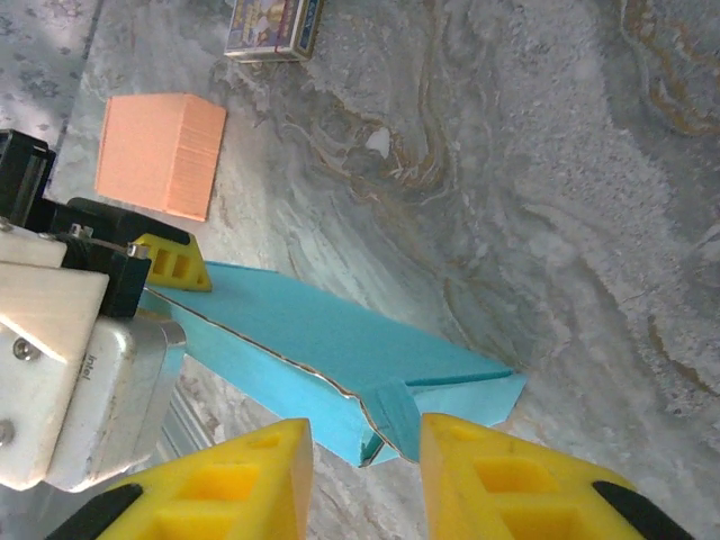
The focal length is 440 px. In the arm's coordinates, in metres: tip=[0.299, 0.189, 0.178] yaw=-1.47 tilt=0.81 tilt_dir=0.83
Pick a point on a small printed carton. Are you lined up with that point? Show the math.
Small printed carton: at (270, 28)
Going straight down, the gripper lands at: (547, 369)
Offset right in the image ≈ -0.181 m
Offset up in the image ≈ 0.258 m
Image right, in the arm's axes = (cos(yaw), sin(yaw)) = (cos(-1.47), sin(-1.47)) = (0.101, -0.995)
Image up, in the arm's axes = (-sin(yaw), cos(yaw)) = (0.995, 0.101)
Move = offset right * image right + offset up * image up = -0.181 * (0.101, -0.995) + 0.258 * (0.995, 0.101) = (0.238, 0.206) m
Goal = tip + move = (0.299, 0.189) + (0.238, 0.206) = (0.537, 0.395) m
Length of the move = sqrt(0.238^2 + 0.206^2) = 0.315 m
Lined up (within 0.02 m)? 0.315 >= 0.02, so no
